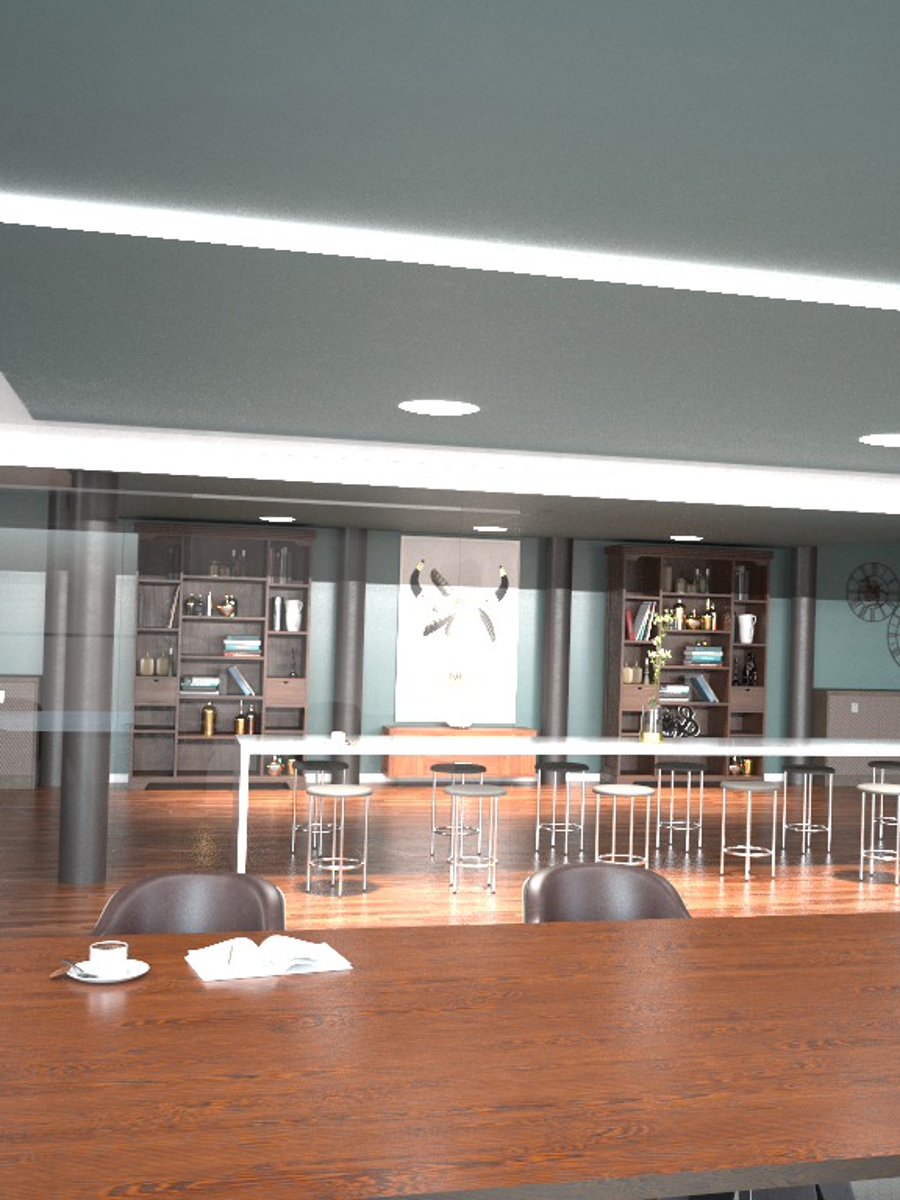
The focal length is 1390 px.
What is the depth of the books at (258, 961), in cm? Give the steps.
Endpoints: (186, 962), (335, 950)
Actual span ≈ 28.8 cm
Span in pixels = √((335 − 186)² + (962 − 950)²) = 149 px
Distance = focal length × actual span ÷ span in pixels = 1390 × 28.8 ÷ 149 = 268.7 cm
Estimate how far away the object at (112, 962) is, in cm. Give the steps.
Endpoints: (64, 972), (148, 965)
Actual span ≈ 15.5 cm
Span in pixels = √((148 − 64)² + (972 − 965)²) = 84 px
Distance = focal length × actual span ÷ span in pixels = 1390 × 15.5 ÷ 84 = 256.5 cm
